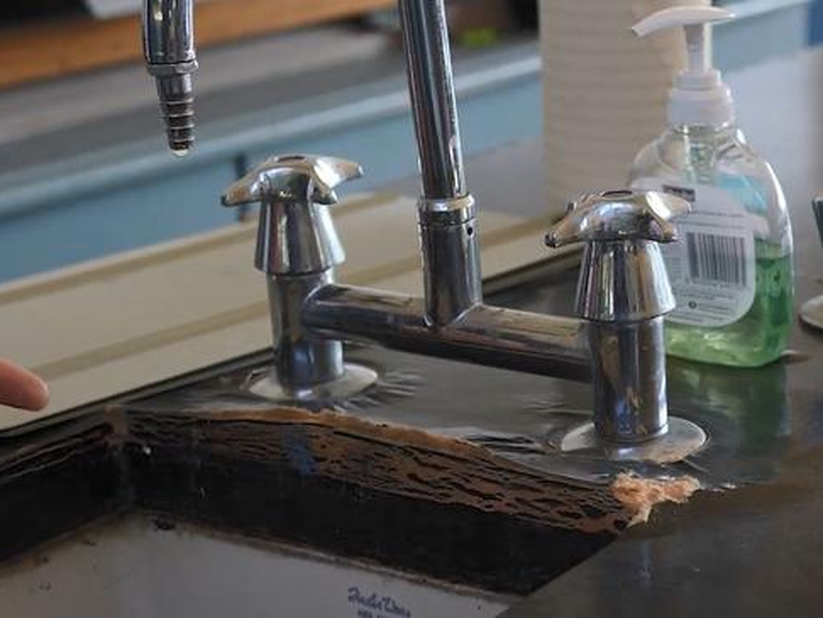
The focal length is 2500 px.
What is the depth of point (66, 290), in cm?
126.7
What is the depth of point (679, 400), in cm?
101.7
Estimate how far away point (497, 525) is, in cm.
97.0
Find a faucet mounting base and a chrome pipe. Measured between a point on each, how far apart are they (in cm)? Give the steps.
Faucet mounting base: pixel (640, 451), depth ≈ 96.9 cm
Chrome pipe: pixel (458, 336), depth ≈ 103.7 cm
Difference across the image ≈ 7.9 cm
Depth difference = 103.7 - 96.9 = 6.8 cm
Distance = √(difference across the image² + depth difference²) = √(7.9² + 6.8²) = 10.4 cm
